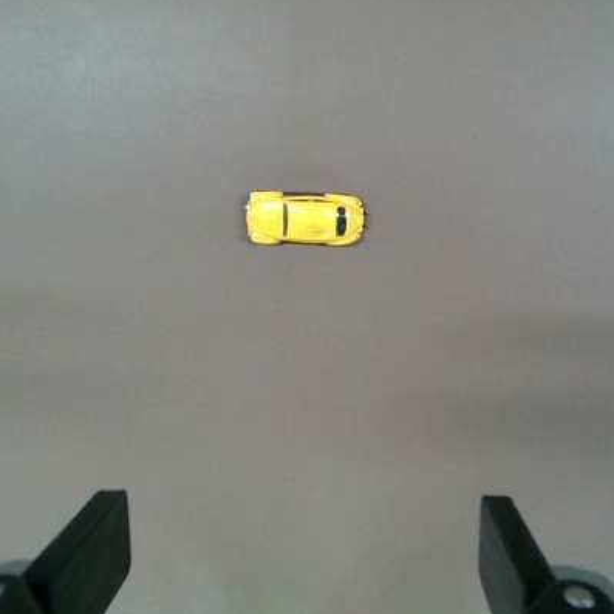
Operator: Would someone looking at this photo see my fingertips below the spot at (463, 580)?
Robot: no
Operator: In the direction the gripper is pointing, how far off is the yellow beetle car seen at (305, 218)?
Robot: 14.6 in
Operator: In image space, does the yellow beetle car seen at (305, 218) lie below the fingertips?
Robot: no
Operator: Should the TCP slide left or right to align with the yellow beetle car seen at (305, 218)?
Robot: left
